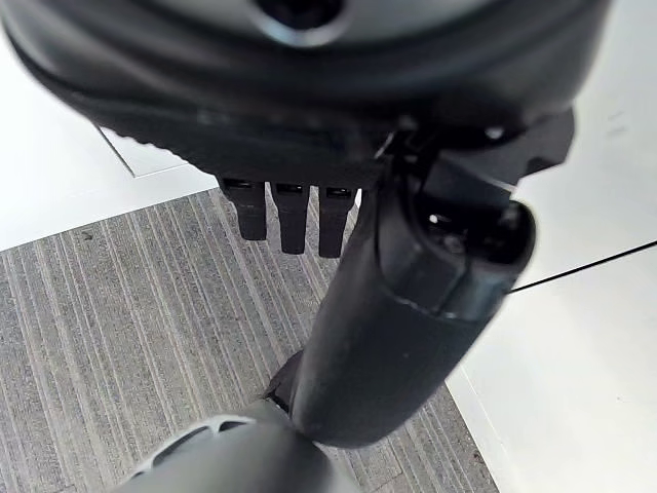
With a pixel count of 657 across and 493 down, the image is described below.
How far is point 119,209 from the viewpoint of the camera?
58.7 cm

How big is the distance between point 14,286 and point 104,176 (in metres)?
0.269

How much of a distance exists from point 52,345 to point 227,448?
597 millimetres

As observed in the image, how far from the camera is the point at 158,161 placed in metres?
0.521

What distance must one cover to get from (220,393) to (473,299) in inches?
23.29

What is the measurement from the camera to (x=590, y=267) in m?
0.251

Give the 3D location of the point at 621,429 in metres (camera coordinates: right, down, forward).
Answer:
(0.256, 0.157, 0.281)

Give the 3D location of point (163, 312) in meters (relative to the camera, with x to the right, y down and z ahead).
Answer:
(-0.330, 0.099, 0.570)

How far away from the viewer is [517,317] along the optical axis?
35.7 cm

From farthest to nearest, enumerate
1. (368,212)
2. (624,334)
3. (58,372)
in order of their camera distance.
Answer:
(58,372) → (624,334) → (368,212)

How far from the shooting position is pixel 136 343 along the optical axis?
21.62 inches

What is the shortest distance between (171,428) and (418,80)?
0.645 metres

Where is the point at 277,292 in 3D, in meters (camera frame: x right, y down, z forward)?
(-0.130, 0.066, 0.612)

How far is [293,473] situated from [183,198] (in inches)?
24.67

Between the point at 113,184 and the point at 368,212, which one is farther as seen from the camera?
the point at 113,184

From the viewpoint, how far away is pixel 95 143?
1.417ft

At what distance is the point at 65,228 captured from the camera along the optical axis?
1.866 feet

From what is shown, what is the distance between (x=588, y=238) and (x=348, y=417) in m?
0.256

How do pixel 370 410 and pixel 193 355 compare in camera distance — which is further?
pixel 193 355

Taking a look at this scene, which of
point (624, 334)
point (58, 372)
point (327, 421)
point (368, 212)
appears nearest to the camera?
point (368, 212)

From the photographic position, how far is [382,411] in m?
0.082

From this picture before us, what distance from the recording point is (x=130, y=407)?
523 millimetres

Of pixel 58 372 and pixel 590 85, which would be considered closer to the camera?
pixel 590 85
